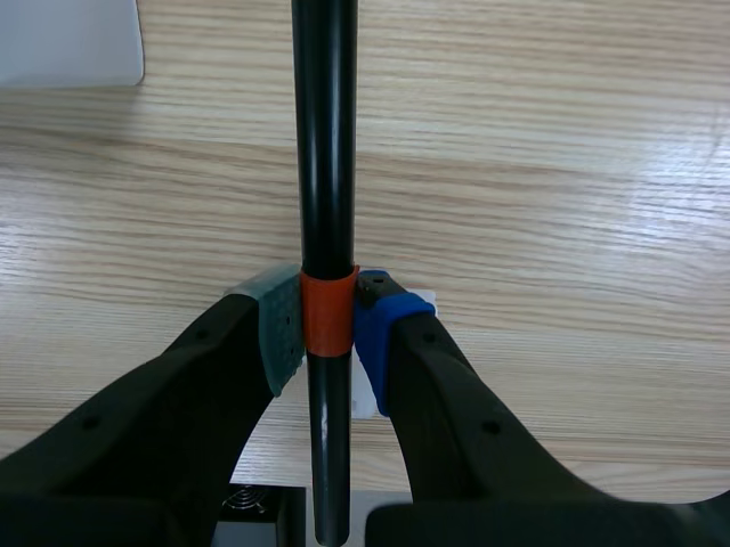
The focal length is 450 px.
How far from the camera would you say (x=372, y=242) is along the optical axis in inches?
8.25

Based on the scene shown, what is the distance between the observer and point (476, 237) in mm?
210

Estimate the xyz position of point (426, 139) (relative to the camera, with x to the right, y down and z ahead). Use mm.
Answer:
(23, -56, 191)

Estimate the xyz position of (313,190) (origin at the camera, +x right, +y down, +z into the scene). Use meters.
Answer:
(-0.013, -0.018, 0.101)

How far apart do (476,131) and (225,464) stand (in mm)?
158

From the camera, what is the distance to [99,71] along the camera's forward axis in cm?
17.5

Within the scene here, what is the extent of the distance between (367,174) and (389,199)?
0.049 ft

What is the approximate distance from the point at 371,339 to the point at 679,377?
22.6cm

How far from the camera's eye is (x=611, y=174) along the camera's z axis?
0.651ft

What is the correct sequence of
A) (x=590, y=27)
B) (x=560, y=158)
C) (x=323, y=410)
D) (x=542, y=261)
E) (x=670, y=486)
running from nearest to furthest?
1. (x=323, y=410)
2. (x=590, y=27)
3. (x=560, y=158)
4. (x=542, y=261)
5. (x=670, y=486)

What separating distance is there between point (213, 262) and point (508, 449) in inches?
7.11

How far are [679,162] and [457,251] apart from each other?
105 mm

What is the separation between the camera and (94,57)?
17.3 centimetres

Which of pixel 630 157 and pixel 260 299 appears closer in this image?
pixel 260 299

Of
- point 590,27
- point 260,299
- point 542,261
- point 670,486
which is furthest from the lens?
point 670,486

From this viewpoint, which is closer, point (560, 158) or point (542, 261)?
point (560, 158)

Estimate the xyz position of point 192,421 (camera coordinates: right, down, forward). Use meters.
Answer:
(-0.032, 0.026, 0.078)

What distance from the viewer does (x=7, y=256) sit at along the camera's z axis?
0.686ft

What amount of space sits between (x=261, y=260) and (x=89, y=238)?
0.080m

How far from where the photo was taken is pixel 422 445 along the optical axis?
0.081 m

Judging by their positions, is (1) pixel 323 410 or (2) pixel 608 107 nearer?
(1) pixel 323 410

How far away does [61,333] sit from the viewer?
22.7 centimetres

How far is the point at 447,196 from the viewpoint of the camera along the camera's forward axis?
7.92 inches
